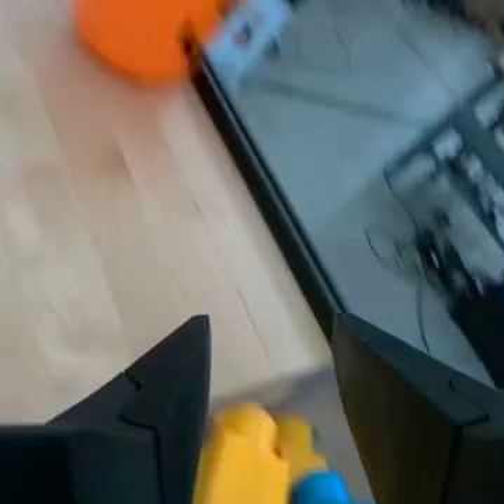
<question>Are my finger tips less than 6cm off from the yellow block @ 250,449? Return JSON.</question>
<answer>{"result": false}</answer>
